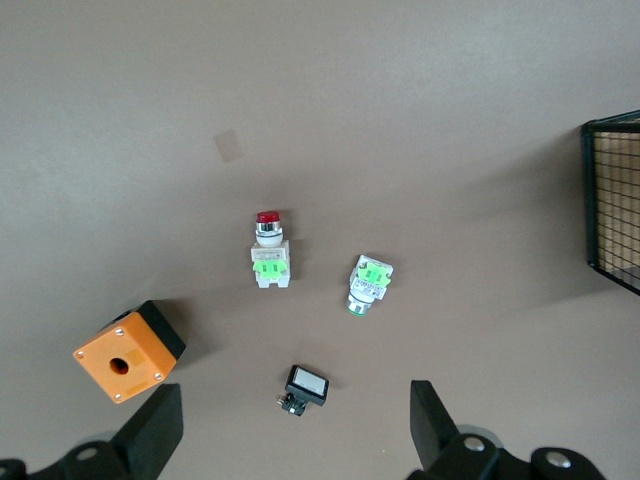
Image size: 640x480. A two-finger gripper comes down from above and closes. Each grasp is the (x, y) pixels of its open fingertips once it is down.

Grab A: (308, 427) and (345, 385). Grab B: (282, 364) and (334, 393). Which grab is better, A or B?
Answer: B

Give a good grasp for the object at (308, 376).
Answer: [[273, 392], [334, 395]]

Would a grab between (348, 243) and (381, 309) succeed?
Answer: Yes

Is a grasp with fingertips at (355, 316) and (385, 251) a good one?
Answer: Yes

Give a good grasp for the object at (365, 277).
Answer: [[340, 274], [389, 291]]

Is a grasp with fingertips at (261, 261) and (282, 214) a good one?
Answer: No

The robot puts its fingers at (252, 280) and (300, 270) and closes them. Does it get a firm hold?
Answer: Yes

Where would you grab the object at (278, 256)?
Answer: [[246, 249], [298, 247]]

